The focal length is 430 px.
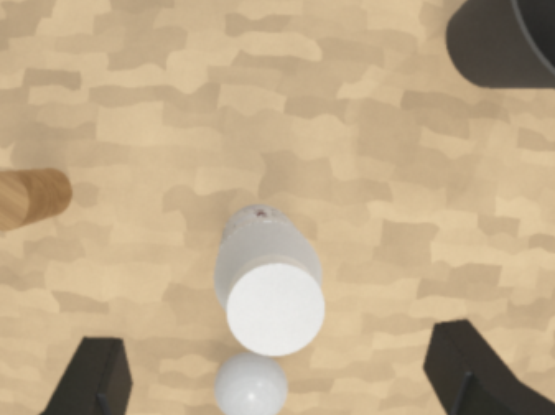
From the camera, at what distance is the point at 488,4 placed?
0.176 m

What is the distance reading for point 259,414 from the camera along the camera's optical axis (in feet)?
0.699

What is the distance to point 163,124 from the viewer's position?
0.766ft

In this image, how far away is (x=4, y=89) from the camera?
221 millimetres

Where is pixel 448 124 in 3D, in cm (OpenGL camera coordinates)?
(10.5, 5.1, -24.8)

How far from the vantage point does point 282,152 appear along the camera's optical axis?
0.792ft

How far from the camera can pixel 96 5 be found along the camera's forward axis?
0.222 m

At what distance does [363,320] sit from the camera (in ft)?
0.841

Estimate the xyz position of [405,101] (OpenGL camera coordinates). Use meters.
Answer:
(0.077, 0.063, -0.244)

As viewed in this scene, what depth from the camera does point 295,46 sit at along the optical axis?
236 millimetres
